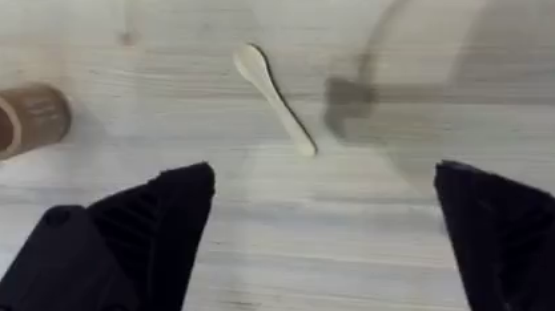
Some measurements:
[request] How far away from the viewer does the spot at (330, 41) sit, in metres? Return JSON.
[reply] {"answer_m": 0.395}
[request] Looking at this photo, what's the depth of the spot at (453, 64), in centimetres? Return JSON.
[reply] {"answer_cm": 37.5}
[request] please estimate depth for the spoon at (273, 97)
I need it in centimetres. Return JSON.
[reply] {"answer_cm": 41.5}
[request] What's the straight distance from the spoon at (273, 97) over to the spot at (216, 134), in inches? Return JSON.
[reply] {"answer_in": 2.6}
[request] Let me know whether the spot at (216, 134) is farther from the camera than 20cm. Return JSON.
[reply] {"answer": true}
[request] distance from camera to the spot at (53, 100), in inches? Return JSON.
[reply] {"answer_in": 18.2}
